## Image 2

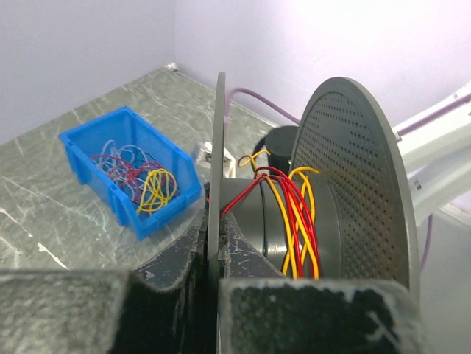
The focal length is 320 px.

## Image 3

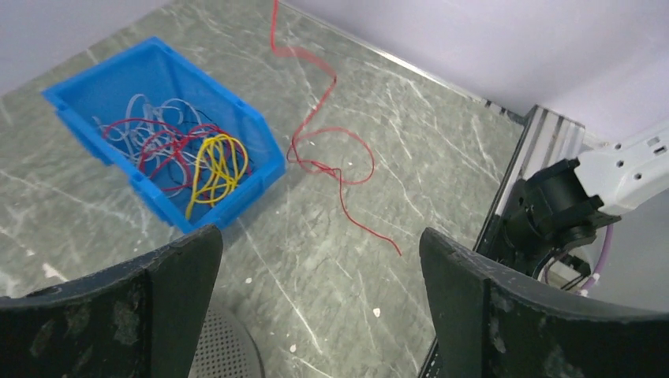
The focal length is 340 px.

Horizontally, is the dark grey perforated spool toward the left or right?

left

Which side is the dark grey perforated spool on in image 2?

right

